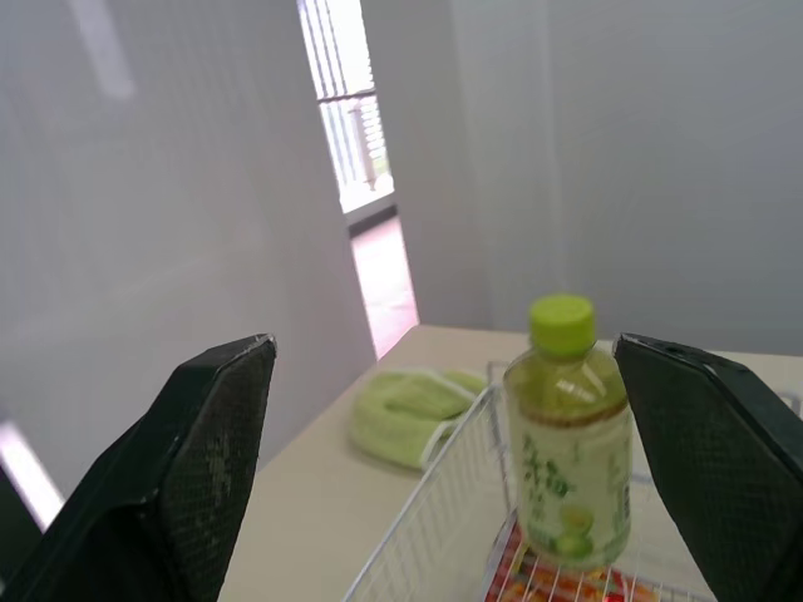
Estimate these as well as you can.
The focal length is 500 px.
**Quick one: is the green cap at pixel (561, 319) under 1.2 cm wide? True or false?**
False

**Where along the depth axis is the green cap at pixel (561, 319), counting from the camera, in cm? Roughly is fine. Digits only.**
21

